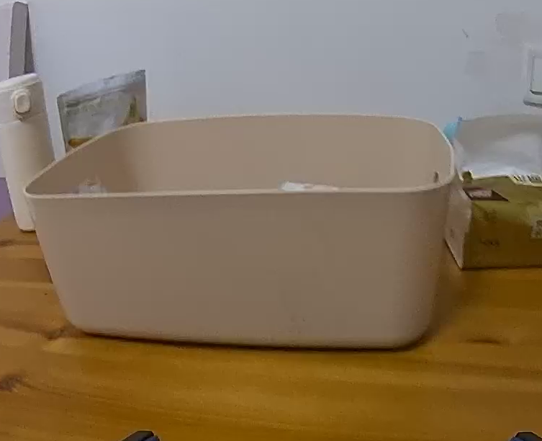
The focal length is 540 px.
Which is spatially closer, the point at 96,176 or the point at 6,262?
the point at 96,176

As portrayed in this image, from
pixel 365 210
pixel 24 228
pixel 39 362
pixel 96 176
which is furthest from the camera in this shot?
pixel 24 228

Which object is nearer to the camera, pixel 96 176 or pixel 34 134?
pixel 96 176

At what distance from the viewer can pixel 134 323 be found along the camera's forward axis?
0.365 meters

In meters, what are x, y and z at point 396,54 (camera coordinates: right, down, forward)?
(0.172, -0.243, 0.734)

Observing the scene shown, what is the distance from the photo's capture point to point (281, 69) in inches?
30.74

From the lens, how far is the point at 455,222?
0.457 m

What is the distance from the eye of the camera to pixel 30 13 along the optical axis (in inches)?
32.28

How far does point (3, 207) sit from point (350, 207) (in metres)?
0.749

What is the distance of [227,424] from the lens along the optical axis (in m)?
0.297

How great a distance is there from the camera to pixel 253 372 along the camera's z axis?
0.340 m

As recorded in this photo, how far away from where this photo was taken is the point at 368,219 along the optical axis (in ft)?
0.969

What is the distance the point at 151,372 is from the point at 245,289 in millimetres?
90

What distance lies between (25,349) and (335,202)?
10.58 inches

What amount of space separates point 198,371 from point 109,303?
0.080 meters

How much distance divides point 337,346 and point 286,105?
522mm

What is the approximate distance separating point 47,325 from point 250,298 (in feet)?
0.636

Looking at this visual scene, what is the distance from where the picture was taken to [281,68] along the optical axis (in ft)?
2.559

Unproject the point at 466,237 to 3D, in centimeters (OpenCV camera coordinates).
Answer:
(16.2, 1.1, 42.9)

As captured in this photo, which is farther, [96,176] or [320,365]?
[96,176]

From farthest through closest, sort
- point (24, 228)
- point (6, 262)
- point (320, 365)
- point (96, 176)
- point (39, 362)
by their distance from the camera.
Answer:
1. point (24, 228)
2. point (6, 262)
3. point (96, 176)
4. point (39, 362)
5. point (320, 365)

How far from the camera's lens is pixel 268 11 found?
0.750 metres

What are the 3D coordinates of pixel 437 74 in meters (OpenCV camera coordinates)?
(0.232, -0.217, 0.732)
